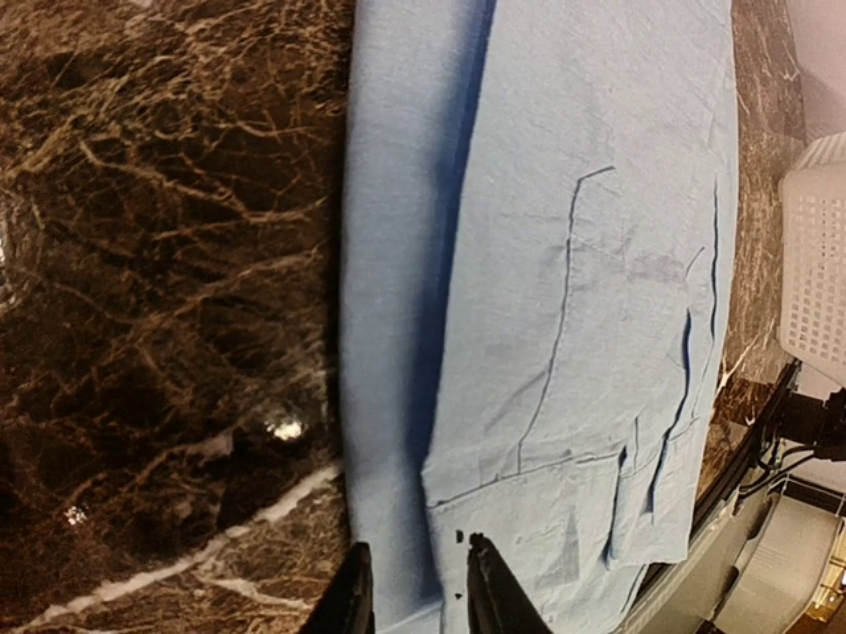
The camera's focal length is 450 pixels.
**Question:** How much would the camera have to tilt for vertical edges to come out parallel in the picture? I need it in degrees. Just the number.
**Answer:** 54

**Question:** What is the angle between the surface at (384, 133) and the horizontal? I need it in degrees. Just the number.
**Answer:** 2

